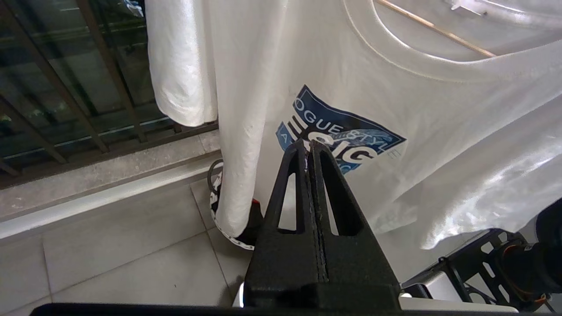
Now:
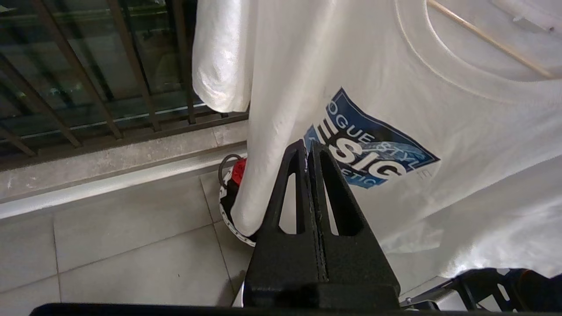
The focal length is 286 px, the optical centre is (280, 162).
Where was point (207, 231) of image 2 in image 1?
[201, 239]
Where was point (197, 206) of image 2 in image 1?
[189, 215]
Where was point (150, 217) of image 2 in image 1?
[142, 229]
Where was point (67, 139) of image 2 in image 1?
[52, 157]
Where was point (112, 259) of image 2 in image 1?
[106, 274]
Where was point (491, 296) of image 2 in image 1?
[477, 275]
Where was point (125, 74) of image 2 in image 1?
[107, 88]
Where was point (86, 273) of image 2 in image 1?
[80, 291]
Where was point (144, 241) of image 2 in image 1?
[137, 253]
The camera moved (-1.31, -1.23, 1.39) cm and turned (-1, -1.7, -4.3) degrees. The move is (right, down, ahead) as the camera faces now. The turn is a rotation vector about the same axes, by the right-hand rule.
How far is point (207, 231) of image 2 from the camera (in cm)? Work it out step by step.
Same point in image 1: (201, 239)
Lens distortion: small
Without the rotation = (201, 239) rotated by (1, 1.7, 4.3) degrees = (205, 227)
Disparity in y = 227 - 231 = -4 px, too small to triangulate
Depth ~ 109.4 cm
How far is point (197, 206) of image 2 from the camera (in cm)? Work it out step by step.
Same point in image 1: (189, 215)
Lens distortion: small
Without the rotation = (189, 215) rotated by (1, 1.7, 4.3) degrees = (195, 203)
Disparity in y = 203 - 206 = -3 px, too small to triangulate
Depth ~ 111.2 cm
